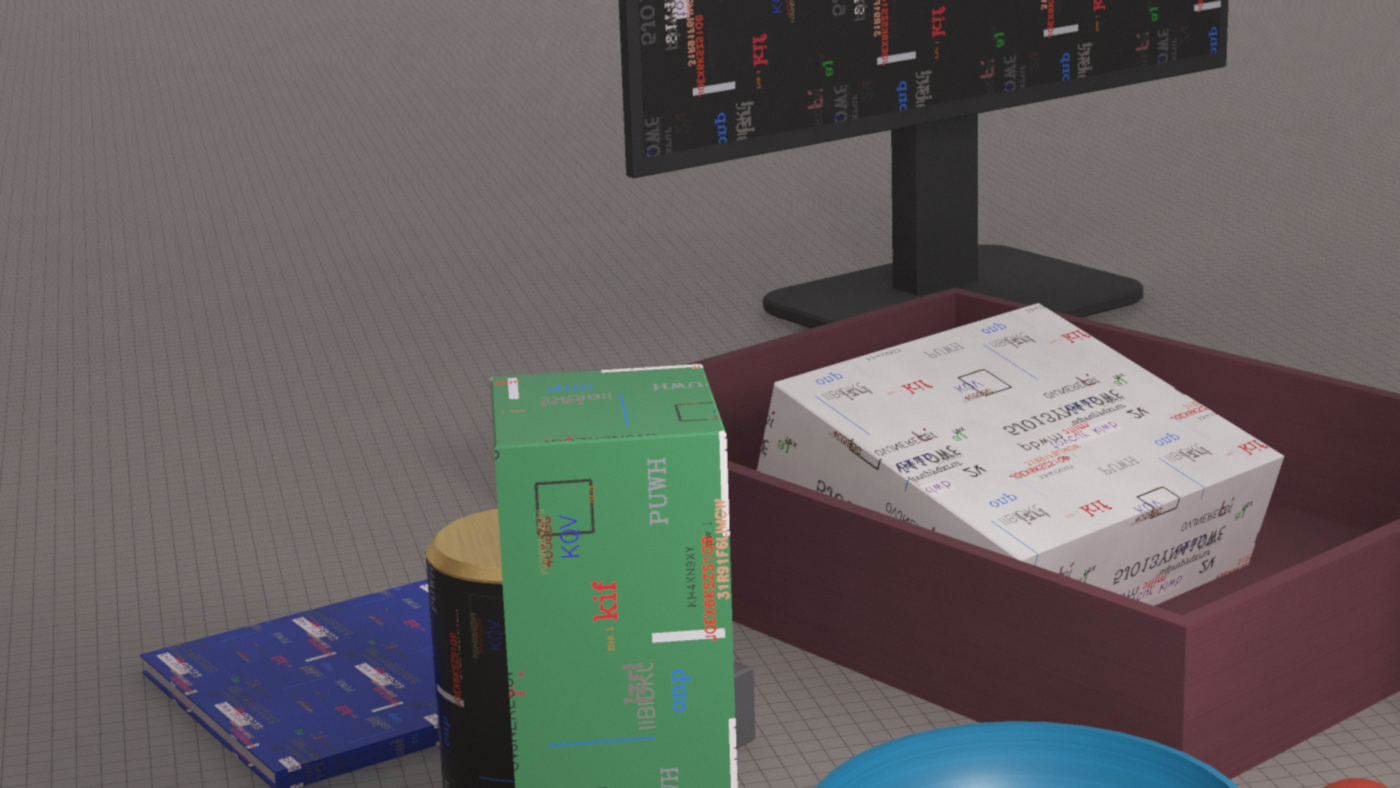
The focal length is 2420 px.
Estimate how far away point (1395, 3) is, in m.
2.80
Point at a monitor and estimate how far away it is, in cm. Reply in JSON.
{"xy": [910, 88], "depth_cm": 156.4}
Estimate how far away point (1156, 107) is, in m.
2.26
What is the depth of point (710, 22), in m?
1.46
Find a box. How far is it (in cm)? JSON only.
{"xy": [1031, 453], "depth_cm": 109.8}
